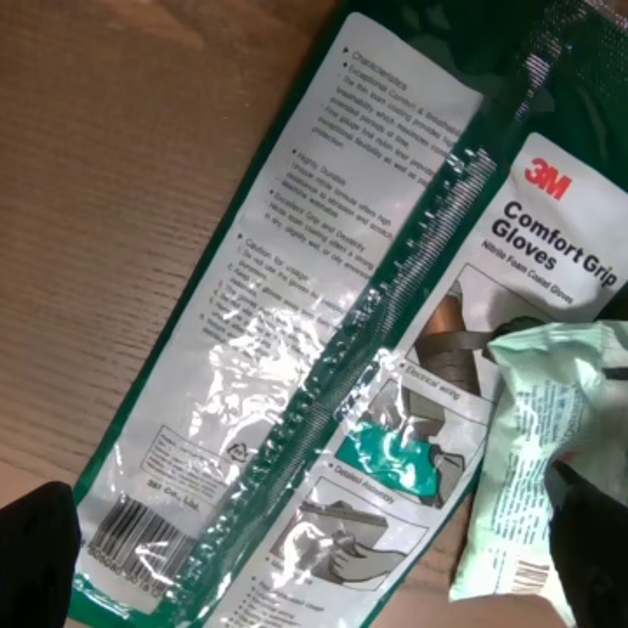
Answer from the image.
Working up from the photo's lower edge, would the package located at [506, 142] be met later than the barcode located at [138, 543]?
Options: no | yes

yes

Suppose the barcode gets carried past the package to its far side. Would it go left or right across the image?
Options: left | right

right

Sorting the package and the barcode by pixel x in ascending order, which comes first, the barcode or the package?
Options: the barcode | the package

the barcode

